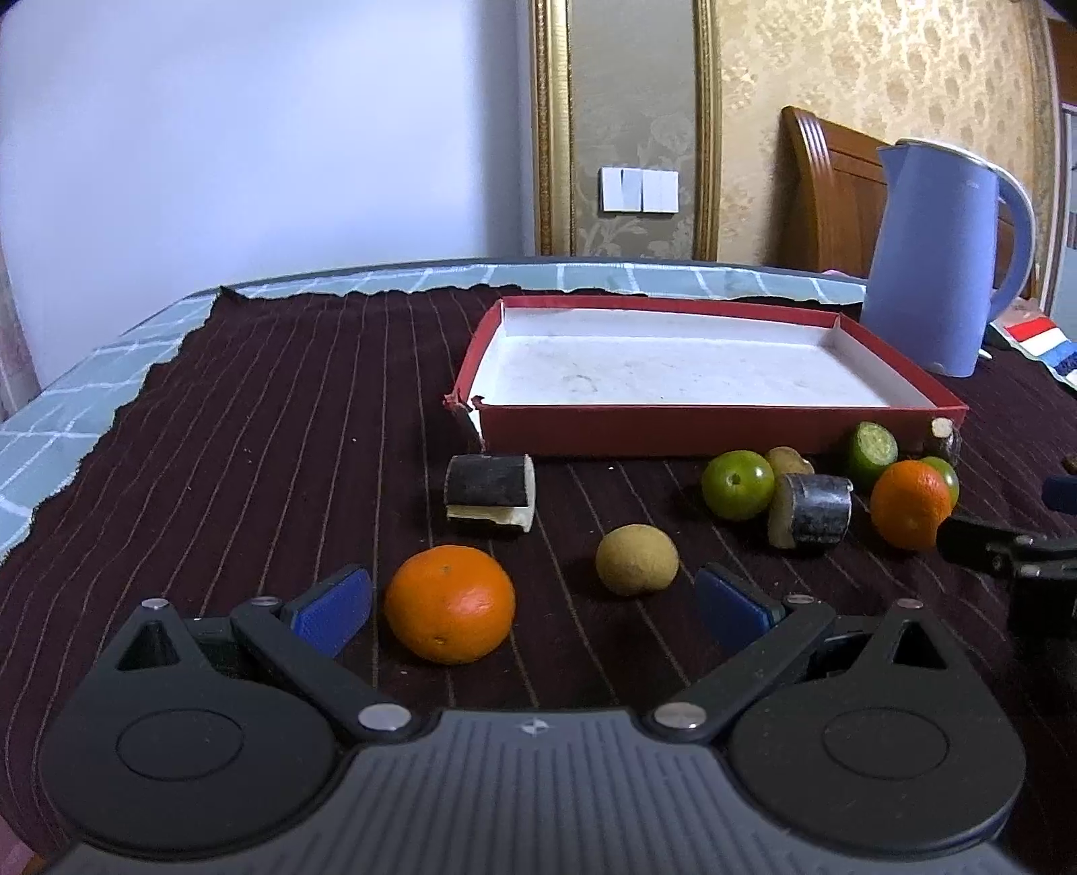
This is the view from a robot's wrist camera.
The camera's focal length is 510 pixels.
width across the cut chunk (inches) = 1.5
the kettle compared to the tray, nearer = tray
